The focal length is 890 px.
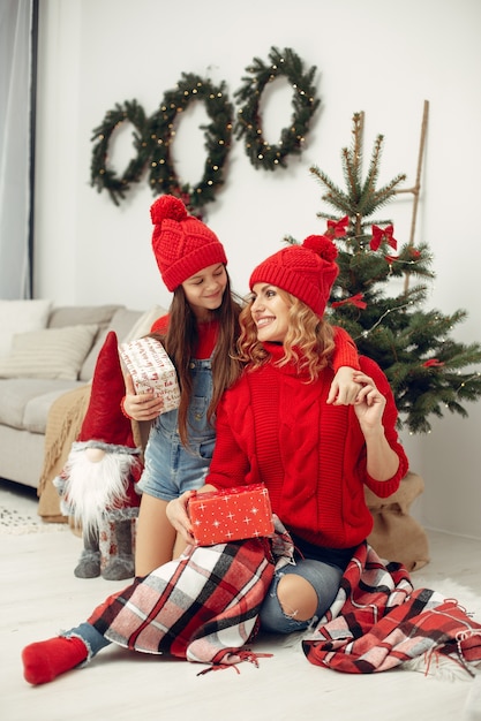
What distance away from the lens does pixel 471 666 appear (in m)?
1.81

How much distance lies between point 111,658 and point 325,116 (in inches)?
95.2

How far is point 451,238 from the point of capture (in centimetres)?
310

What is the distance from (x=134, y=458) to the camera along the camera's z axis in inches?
100

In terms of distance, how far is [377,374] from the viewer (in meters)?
2.17

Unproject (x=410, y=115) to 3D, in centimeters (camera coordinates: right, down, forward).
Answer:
(62, -89, 324)

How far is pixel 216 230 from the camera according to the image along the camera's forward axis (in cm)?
420

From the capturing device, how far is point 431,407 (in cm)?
256

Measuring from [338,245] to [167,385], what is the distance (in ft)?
2.77

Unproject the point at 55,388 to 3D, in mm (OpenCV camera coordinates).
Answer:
(-789, 121, 3803)

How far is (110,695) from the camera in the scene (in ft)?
5.64

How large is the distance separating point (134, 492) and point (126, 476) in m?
0.07

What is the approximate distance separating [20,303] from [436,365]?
9.31 feet

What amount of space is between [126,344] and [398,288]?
1.39 metres

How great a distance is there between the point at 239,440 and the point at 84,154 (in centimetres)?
337

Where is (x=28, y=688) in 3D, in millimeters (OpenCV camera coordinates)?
(-419, 648, 1758)

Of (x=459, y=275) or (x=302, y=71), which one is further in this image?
(x=302, y=71)

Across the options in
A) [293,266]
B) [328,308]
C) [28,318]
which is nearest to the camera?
[293,266]

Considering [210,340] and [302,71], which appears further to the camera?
[302,71]

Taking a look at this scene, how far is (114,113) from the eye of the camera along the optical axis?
473cm

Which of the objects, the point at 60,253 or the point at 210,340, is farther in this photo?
the point at 60,253

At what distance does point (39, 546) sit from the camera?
2955 millimetres

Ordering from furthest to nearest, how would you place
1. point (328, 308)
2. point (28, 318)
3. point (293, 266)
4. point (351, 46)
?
point (28, 318) → point (351, 46) → point (328, 308) → point (293, 266)
